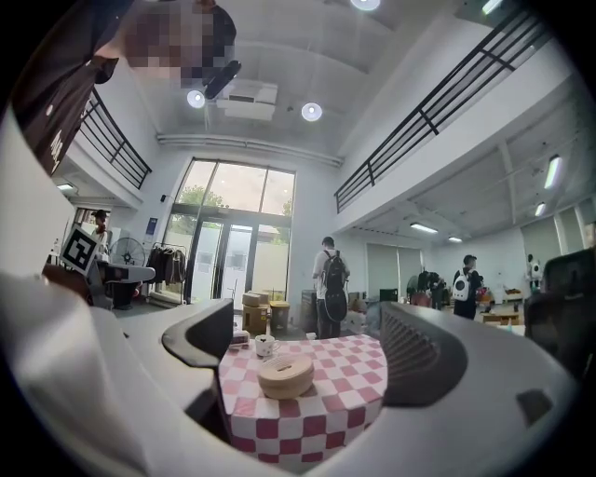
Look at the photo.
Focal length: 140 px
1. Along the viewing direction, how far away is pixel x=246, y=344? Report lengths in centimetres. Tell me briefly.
It's 65 cm away.
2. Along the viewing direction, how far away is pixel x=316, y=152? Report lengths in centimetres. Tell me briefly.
It's 396 cm away.
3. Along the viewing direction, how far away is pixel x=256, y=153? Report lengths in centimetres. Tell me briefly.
It's 399 cm away.
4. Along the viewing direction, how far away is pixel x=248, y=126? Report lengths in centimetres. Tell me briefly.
It's 389 cm away.
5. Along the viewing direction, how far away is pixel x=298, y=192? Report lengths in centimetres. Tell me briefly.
It's 404 cm away.
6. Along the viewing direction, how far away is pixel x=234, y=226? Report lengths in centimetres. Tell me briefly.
It's 359 cm away.
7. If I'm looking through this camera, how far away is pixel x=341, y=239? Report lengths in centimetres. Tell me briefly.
About 397 cm from the camera.
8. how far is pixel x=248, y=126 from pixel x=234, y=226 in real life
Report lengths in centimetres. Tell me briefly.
About 347 cm apart.
